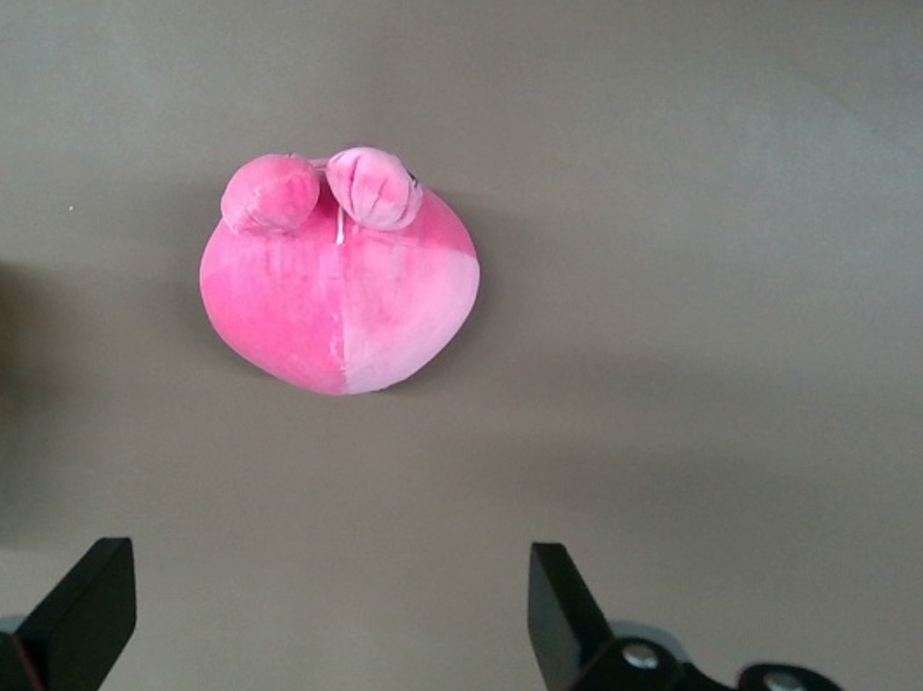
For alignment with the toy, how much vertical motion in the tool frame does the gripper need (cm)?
Jog 5.3 centimetres up.
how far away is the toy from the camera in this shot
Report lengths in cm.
39.7 centimetres from the camera.
